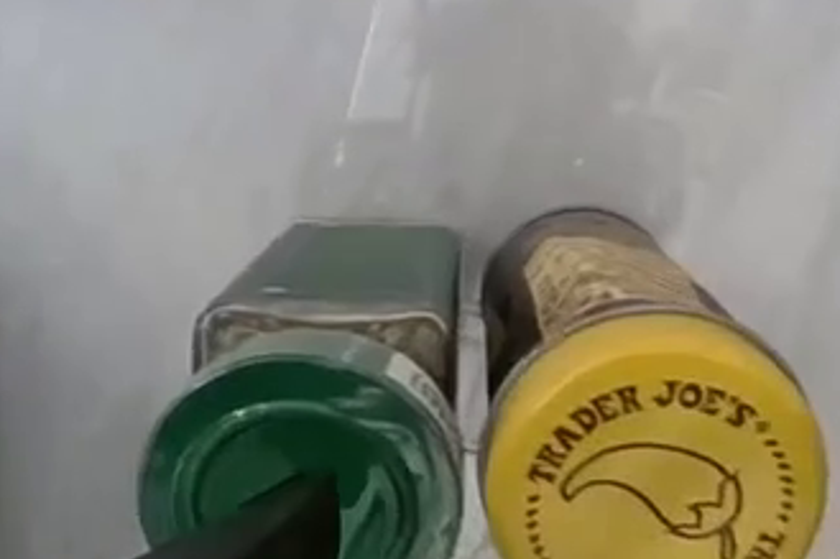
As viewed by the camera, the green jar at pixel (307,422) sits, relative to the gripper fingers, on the left.
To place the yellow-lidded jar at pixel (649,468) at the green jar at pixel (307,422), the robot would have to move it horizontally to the left in the image.
